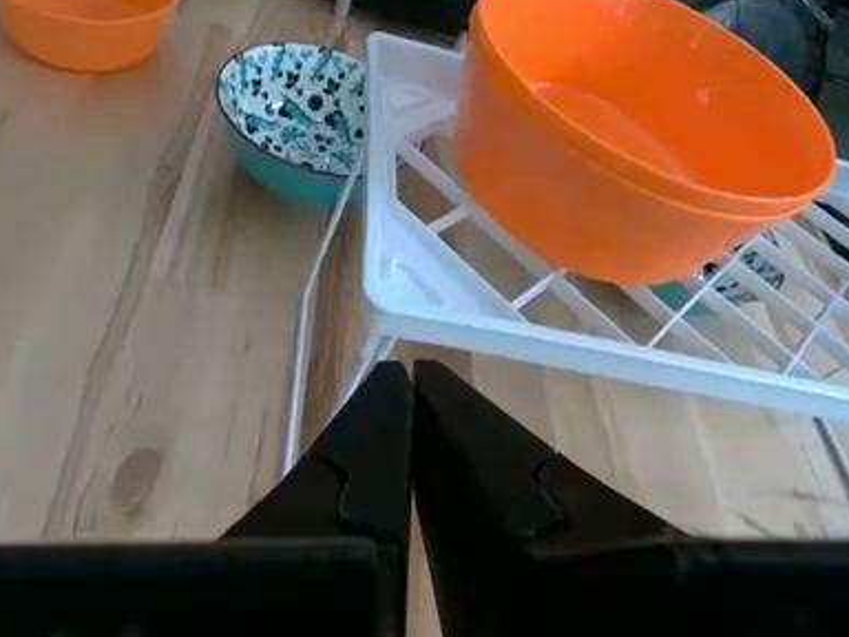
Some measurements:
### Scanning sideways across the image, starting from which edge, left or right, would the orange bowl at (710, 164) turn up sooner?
right

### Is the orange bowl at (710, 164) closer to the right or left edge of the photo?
right

